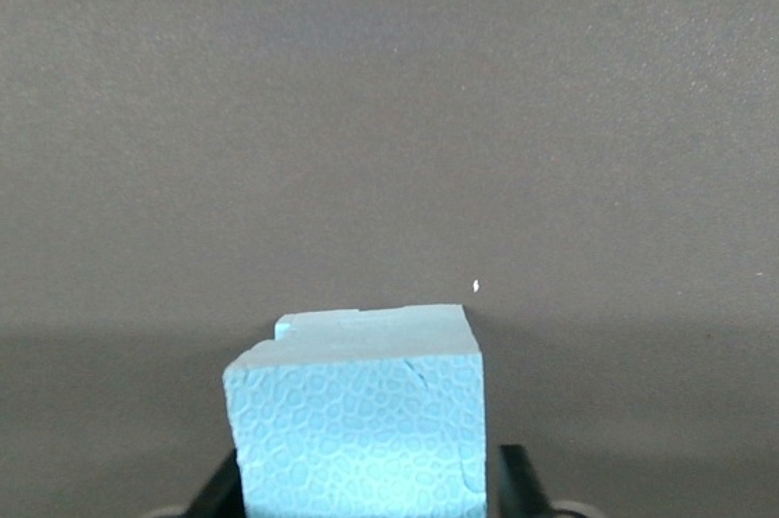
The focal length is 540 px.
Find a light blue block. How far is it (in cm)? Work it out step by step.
Position in the image: (356, 410)
Edges: (239, 463), (484, 447)
Span in pixels = √((484 − 239)² + (463 − 447)²) = 246 px
Physical span ≈ 5.9 cm
Depth = focal length × physical span ÷ span in pixels = 540 × 5.9 ÷ 246 = 13.0 cm
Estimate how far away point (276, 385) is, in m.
0.126
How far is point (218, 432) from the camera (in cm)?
18.3
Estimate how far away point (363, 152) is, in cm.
17.2
